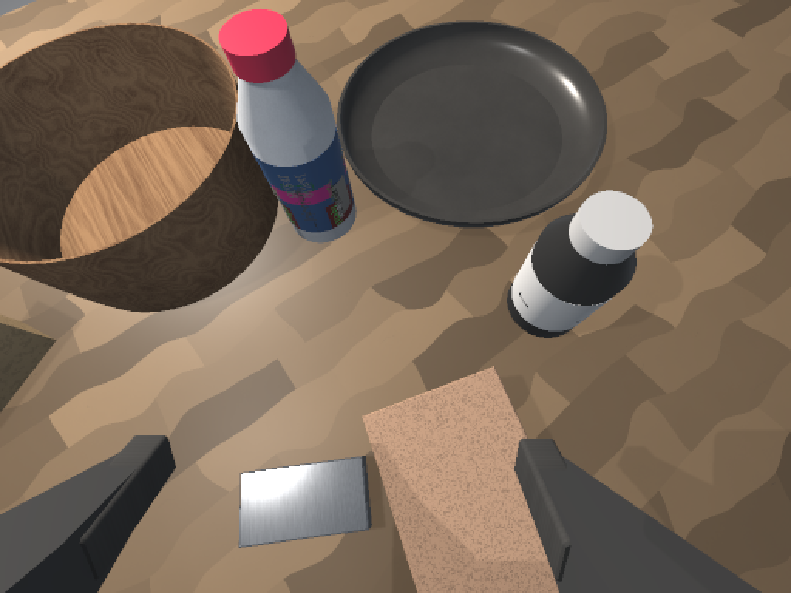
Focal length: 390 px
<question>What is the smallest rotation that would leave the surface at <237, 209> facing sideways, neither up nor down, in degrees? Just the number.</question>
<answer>3</answer>
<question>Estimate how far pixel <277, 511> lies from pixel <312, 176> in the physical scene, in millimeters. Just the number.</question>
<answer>185</answer>
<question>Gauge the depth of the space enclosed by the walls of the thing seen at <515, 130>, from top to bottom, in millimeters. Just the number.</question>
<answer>22</answer>
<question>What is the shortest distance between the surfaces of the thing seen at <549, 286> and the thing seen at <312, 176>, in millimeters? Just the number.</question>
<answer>123</answer>
